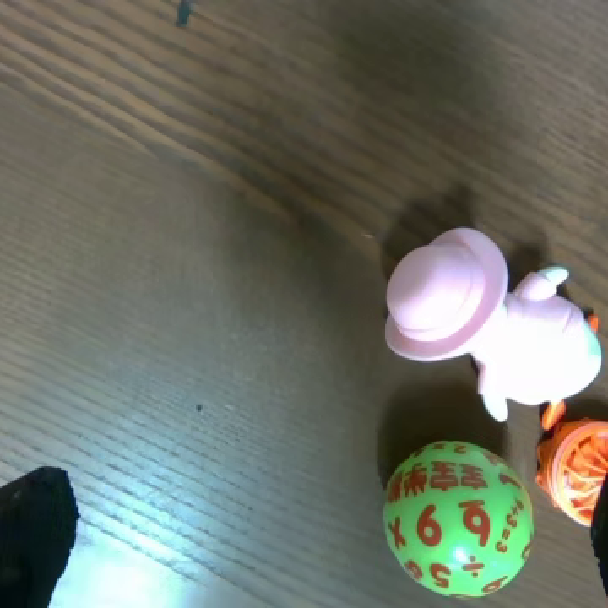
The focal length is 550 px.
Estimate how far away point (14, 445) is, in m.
0.26
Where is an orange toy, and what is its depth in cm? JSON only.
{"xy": [593, 446], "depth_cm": 27.1}
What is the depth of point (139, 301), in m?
0.27
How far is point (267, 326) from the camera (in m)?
0.27
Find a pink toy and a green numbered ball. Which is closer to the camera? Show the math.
Pink toy: pixel (526, 331), depth ≈ 25.0 cm
Green numbered ball: pixel (458, 500), depth ≈ 22.3 cm
Comparison: 22.3 < 25.0
Closer to the camera: green numbered ball
